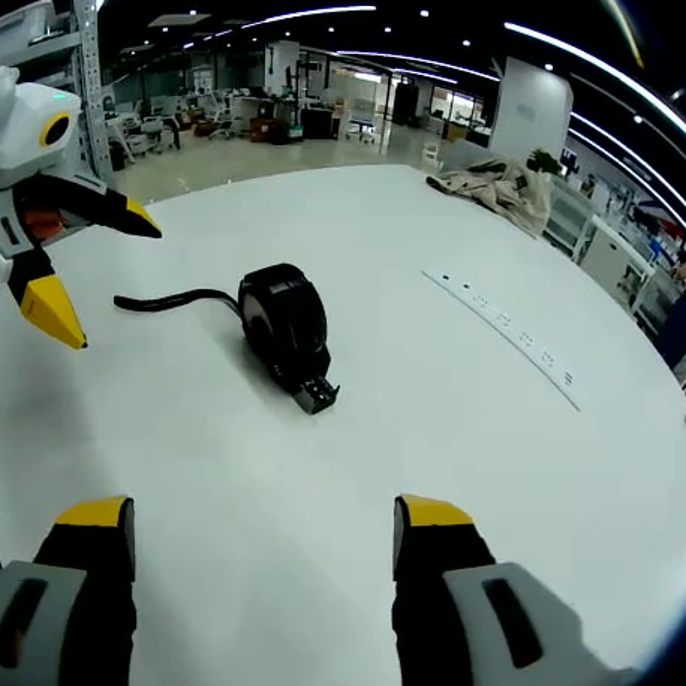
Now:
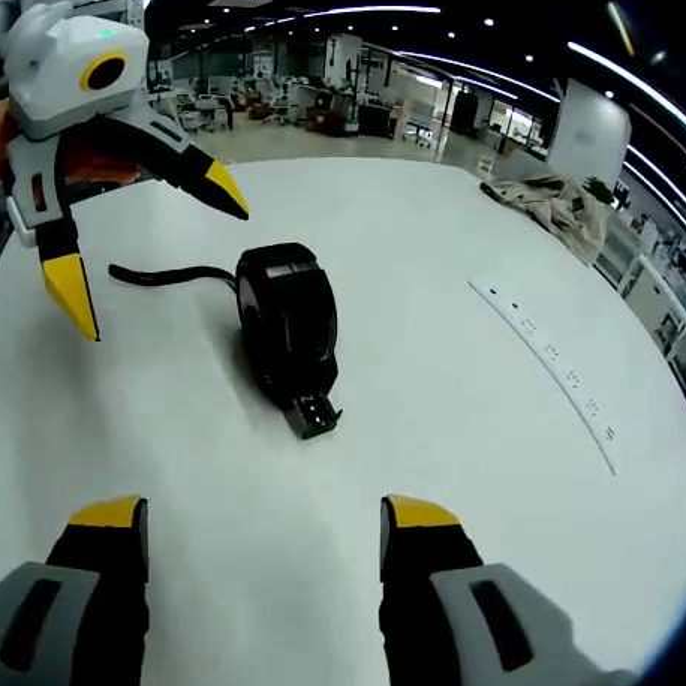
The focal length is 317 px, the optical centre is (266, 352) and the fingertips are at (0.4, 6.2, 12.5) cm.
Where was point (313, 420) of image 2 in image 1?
[318, 398]
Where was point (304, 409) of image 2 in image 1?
[309, 390]
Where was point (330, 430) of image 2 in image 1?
[332, 404]
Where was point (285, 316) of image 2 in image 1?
[289, 321]
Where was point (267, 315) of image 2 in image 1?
[274, 322]
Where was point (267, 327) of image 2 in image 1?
[275, 331]
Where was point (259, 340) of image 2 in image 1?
[265, 343]
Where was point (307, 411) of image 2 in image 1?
[312, 391]
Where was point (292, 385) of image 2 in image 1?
[297, 373]
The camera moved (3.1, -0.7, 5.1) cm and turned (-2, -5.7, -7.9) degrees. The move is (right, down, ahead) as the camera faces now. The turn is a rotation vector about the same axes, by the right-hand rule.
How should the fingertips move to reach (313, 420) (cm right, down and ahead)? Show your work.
Match in image 1: (318, 398)
Lens distortion: small
Corrected for the turn = (318, 398) rotated by (2, 5.7, 7.9) degrees = (344, 397)
Shift in x = 344 - 313 = 31 px
Pixels from centre = 344 - 266 = 78 px
Depth = (focal length · move right - pixels from centre · move ahead) / shift = (317 · 3.1 - 78 · 5.1) / 31 = (982.7 - 397.8) / 31 = 584.9 / 31 = 18.9 cm
Right of the camera ≈ 2.9 cm
Down from the camera ≈ 4.2 cm
From the fingertips = (right, down, depth) - fingertips = (2.9, 4.2, 18.9) - (0.4, 6.2, 12.5) = (2.5, -2.0, 6.4) cm
Would closing now pinch that exact spot? no
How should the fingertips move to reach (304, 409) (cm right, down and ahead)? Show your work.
Match in image 1: (309, 390)
Lens distortion: small
Corrected for the turn = (309, 390) rotated by (2, 5.7, 7.9) degrees = (336, 387)
Shift in x = 336 - 304 = 32 px
Pixels from centre = 336 - 266 = 70 px
Depth = (focal length · move right - pixels from centre · move ahead) / shift = (317 · 3.1 - 70 · 5.1) / 32 = (982.7 - 357) / 32 = 625.7 / 32 = 19.6 cm
Right of the camera = (x - centre x) · depth / focal length = (304 - 266) · 19.6 / 317 = 2.3 cm
Down from the camera = (y - centre y) · depth / focal length = (409 - 352) · 19.6 / 317 = 3.5 cm
From the fingertips = (right, down, depth) - fingertips = (2.3, 3.5, 19.6) - (0.4, 6.2, 12.5) = (1.9, -2.7, 7.1) cm
Would closing now pinch that exact spot? no
